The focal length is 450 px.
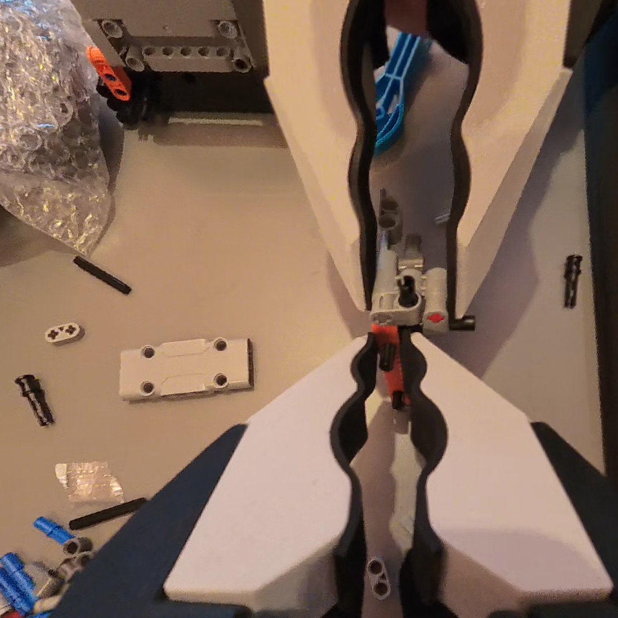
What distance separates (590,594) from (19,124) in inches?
10.42

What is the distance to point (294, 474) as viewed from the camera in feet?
0.262

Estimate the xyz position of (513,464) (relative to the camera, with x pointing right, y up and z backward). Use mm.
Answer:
(38, -29, -74)

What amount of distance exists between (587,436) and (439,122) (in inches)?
6.99

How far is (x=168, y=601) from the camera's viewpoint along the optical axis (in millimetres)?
61

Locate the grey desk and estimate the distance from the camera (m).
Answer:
(217,252), 0.241 m

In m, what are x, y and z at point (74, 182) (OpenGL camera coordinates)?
(-0.103, 0.053, -0.245)

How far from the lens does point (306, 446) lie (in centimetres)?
8.7

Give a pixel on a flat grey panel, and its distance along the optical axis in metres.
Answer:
[186, 369], 0.210 metres

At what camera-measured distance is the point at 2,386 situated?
0.758 feet

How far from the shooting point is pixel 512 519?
0.063 meters

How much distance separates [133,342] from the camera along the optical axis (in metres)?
0.229

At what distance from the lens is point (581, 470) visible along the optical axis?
0.070 meters

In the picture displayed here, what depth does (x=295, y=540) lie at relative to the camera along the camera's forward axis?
0.217 feet
